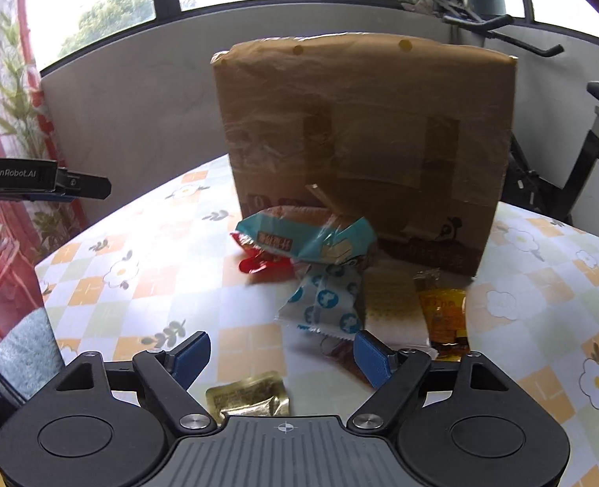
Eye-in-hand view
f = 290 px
Can you see whether pixel 218,270 or the pale tan packet at 390,302 is farther from the camera?
A) pixel 218,270
B) the pale tan packet at 390,302
A
Straight-line distance, the tall cardboard box at 366,148 to pixel 518,150?
A) 1416 millimeters
B) 1985 millimeters
C) 1010 millimeters
D) 720 millimeters
C
What distance separates the red wrapper at 256,263 from the camera?
A) 192 millimeters
B) 318 millimeters
B
Which is farther out, the orange-yellow packet at 445,313 or the tall cardboard box at 366,148?
A) the tall cardboard box
B) the orange-yellow packet
A
From where this photo was taken, how far away is the small gold packet at 248,397?
A) 117 millimeters
B) 198 millimeters
B
Say the depth of pixel 518,150.
A) 472 millimeters
B) 855 millimeters
C) 261 millimeters
B
Which is at a greater distance from the camera, the teal packet at 311,239 or pixel 499,240?
A) the teal packet at 311,239
B) pixel 499,240
B
What distance separates pixel 295,204 from the camera?
A) 496 millimeters
B) 343 millimeters
B
